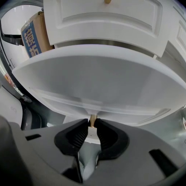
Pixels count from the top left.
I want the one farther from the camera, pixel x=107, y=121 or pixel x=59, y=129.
pixel x=107, y=121

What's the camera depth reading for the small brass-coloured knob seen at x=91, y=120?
0.107 m

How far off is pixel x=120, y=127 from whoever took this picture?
0.069 m

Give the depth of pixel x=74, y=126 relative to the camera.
0.074 m

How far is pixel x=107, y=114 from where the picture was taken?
0.107 m

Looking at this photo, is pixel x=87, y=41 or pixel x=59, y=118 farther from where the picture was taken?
pixel x=59, y=118

